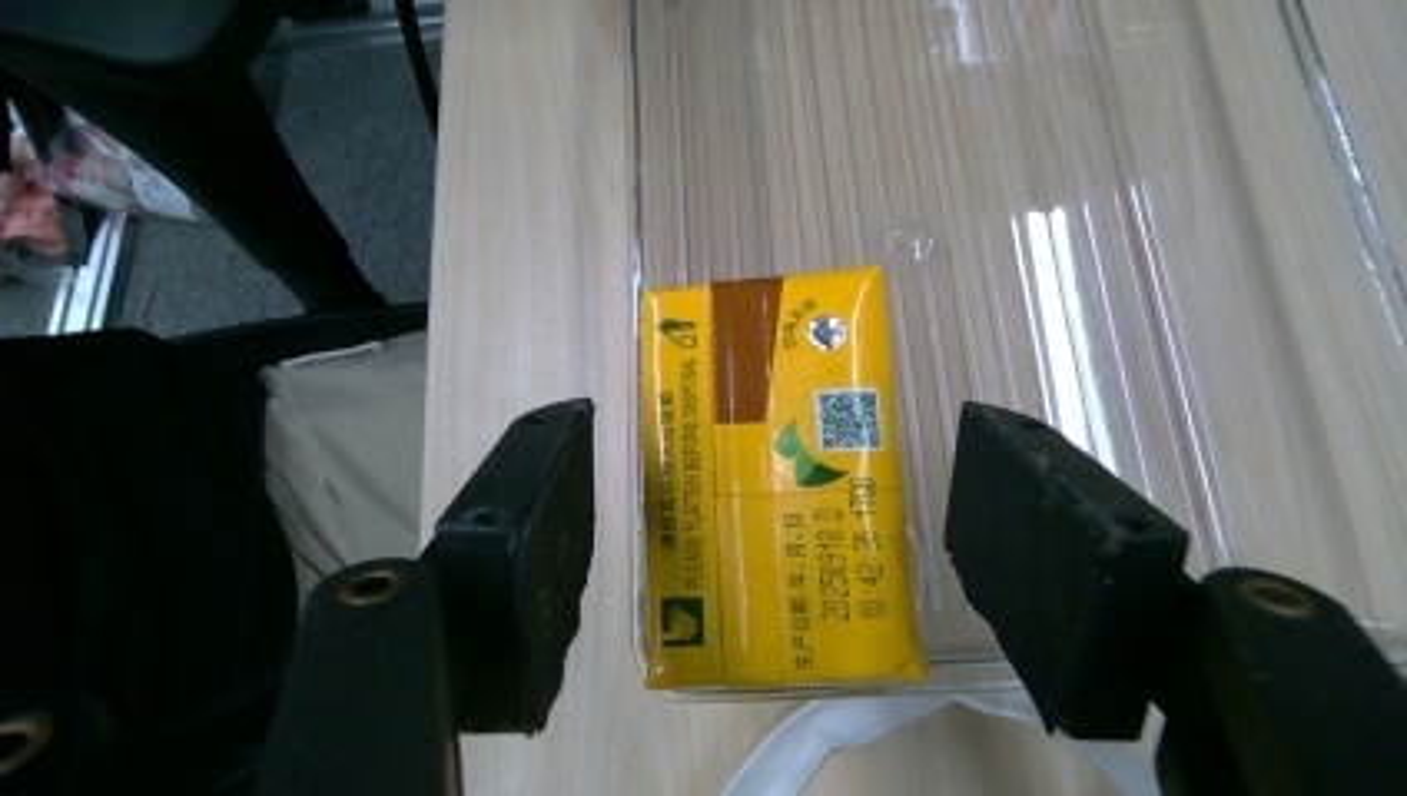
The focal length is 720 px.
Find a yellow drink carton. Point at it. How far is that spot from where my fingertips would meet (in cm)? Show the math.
Where the fingertips would meet: pixel (760, 439), depth ~ 11.2 cm
Yellow drink carton: pixel (771, 482), depth ~ 10.7 cm
Forward = object depth - fingertip depth = 10.7 - 11.2 = -0.5 cm
Right of the fingertips ~ 0.1 cm
Down from the fingertips ~ 0.6 cm
Straight-line distance = sqrt(forward**2 + right**2 + down**2) = sqrt((-0.5)**2 + 0.1**2 + 0.6**2) = 0.8 cm
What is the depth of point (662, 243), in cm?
25.0
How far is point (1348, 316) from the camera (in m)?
0.216
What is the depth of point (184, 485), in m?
0.304
